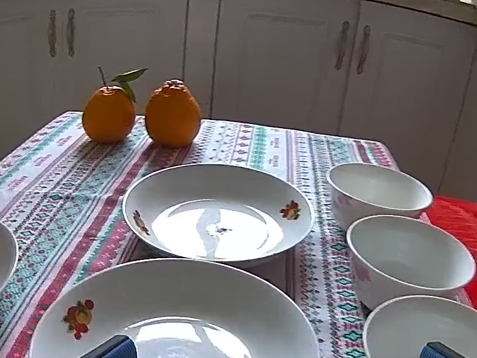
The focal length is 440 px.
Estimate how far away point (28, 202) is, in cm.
43.0
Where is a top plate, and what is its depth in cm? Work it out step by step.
Location: (224, 212)
Endpoints: (122, 201), (312, 223)
Apparent size = √((312 − 122)² + (223 − 201)²) = 191 px
Physical size ≈ 18.1 cm
Depth = focal length × physical size ÷ apparent size = 440 × 18.1 ÷ 191 = 41.7 cm
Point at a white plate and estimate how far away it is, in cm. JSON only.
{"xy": [227, 351], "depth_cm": 29.2}
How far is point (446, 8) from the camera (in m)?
1.041
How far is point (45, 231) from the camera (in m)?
0.391
